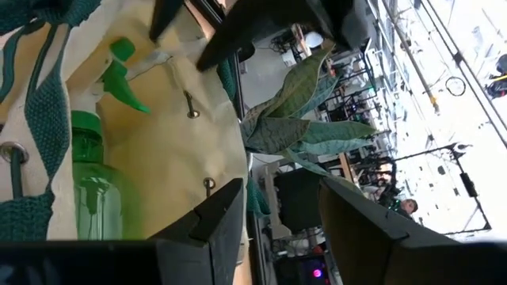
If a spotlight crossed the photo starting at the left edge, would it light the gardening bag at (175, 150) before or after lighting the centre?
before
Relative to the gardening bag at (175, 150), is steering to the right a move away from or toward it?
away from
